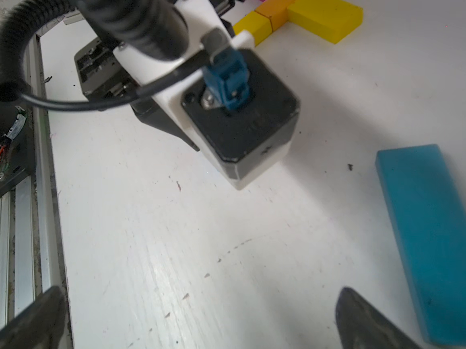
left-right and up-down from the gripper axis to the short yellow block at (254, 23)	2 inches to the right, 3 inches up
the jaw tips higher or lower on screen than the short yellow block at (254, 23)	lower
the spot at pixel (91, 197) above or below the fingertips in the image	above
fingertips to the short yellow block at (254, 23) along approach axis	9 inches
